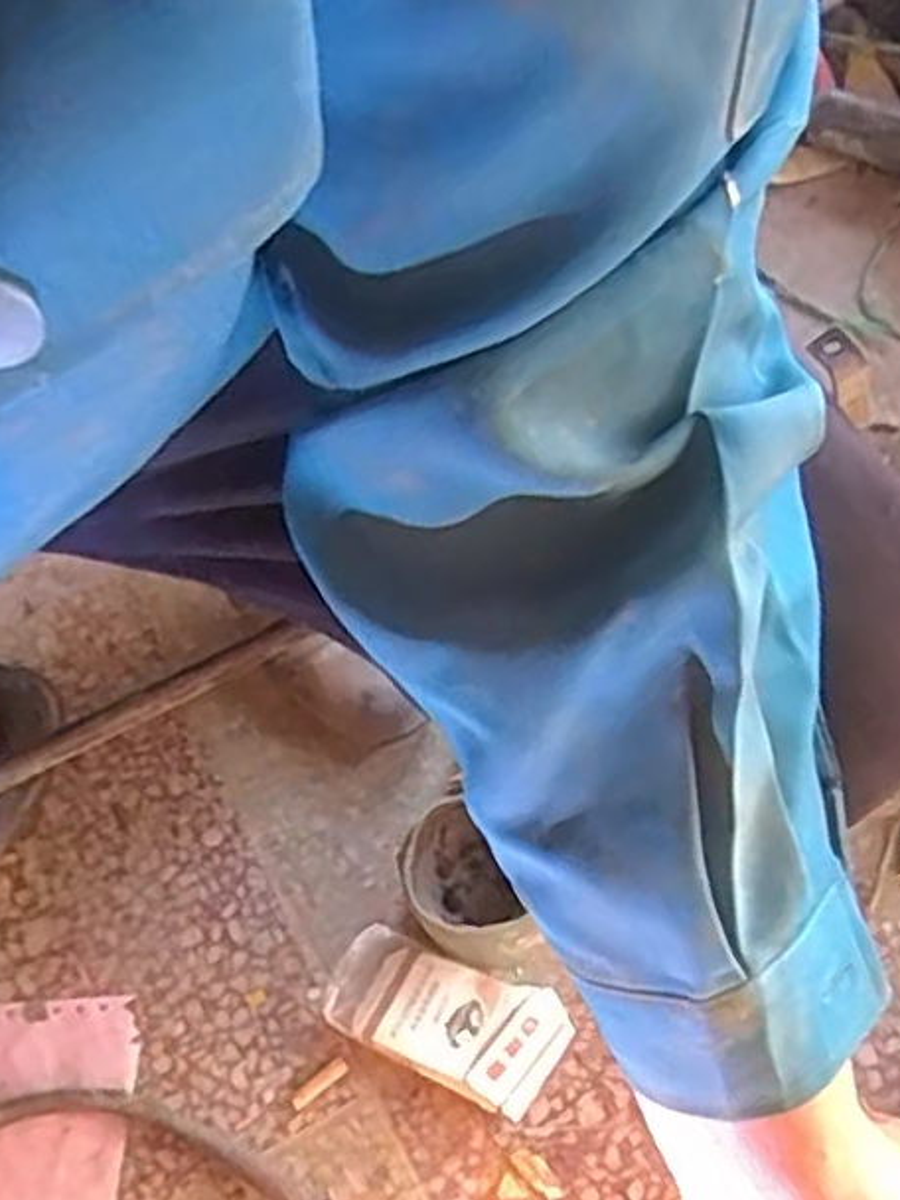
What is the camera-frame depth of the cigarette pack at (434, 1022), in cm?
62.5
